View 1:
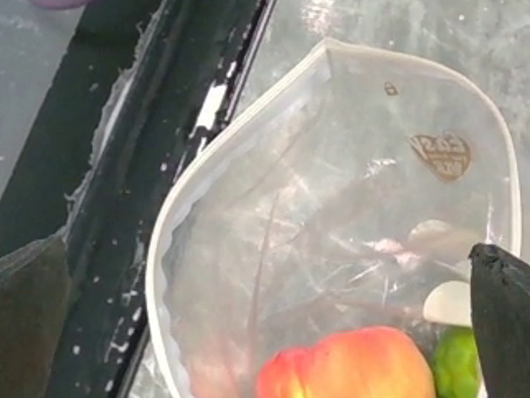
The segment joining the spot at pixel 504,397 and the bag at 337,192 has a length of 29 centimeters.
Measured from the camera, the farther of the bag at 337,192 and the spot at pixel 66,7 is the spot at pixel 66,7.
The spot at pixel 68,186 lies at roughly 45 centimeters from the camera.
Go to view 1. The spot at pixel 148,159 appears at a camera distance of 45 centimeters.
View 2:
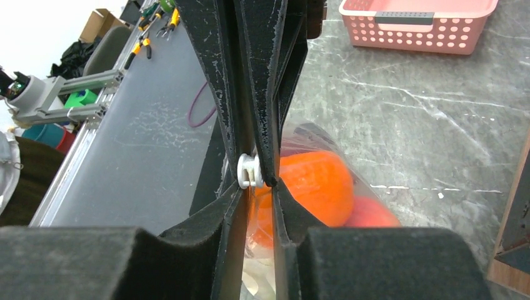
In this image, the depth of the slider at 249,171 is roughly 12 centimeters.
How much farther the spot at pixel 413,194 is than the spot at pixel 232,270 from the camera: 26 centimeters.
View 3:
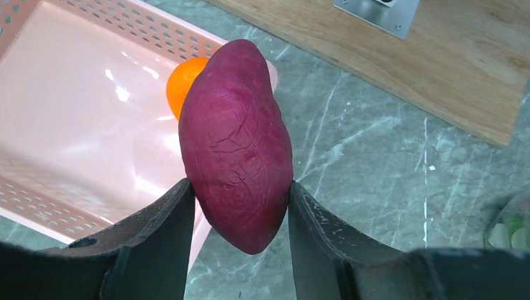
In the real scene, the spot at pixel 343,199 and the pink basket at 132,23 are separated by 29 centimeters, point to point.
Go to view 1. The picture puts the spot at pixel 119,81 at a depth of 46 centimeters.
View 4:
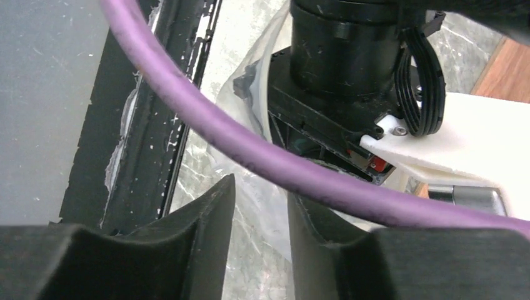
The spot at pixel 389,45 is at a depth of 12 centimeters.
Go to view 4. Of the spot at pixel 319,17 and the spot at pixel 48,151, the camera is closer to the spot at pixel 319,17.
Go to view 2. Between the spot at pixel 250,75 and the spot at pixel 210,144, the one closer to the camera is the spot at pixel 250,75.
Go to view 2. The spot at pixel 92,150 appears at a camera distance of 68 centimeters.
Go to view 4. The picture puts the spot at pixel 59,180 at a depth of 32 centimeters.
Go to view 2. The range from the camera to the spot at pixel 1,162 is 80 centimeters.
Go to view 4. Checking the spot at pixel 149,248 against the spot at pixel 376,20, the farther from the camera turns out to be the spot at pixel 376,20.
